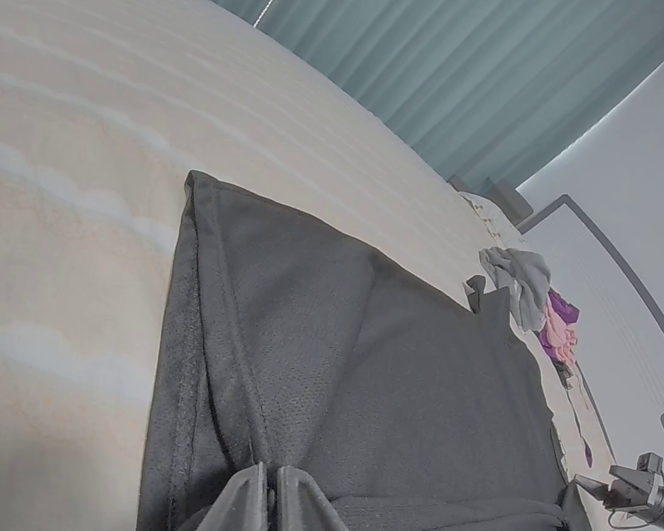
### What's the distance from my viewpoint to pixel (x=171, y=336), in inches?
4.4

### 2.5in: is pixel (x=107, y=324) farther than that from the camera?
Yes

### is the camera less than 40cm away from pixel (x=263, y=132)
Yes

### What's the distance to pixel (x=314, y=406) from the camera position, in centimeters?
13.0

